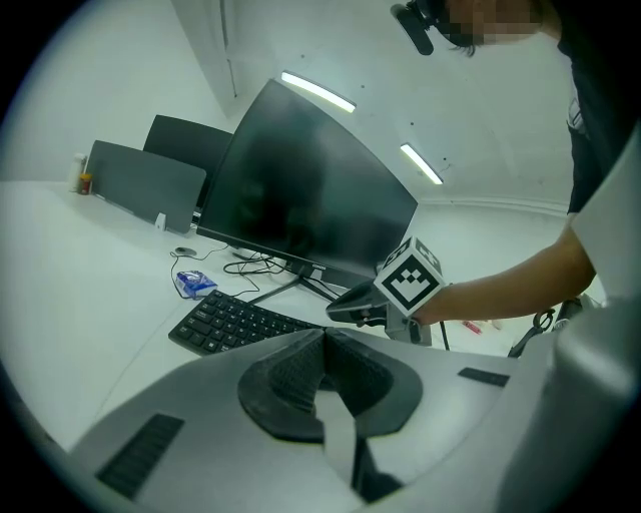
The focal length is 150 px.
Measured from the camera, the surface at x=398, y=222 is 508mm away.
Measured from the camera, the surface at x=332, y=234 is 401mm away.
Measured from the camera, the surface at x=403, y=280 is 167mm away.
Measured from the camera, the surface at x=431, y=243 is 3229mm away.
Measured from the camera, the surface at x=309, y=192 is 333mm away.
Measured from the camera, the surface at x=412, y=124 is 2022mm away.
